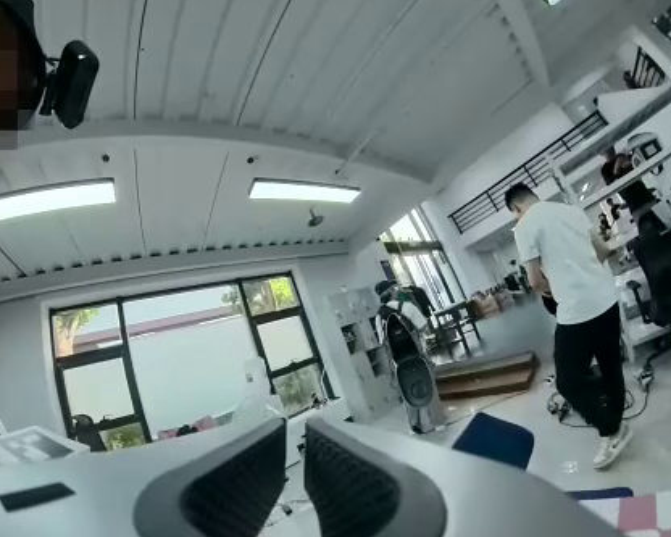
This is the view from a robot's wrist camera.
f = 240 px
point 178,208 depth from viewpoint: 212.8 centimetres
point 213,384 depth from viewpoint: 268.0 centimetres
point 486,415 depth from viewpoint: 67.4 centimetres
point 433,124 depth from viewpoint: 253.9 centimetres
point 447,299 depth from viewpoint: 652.7 centimetres
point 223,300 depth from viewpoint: 328.9 centimetres
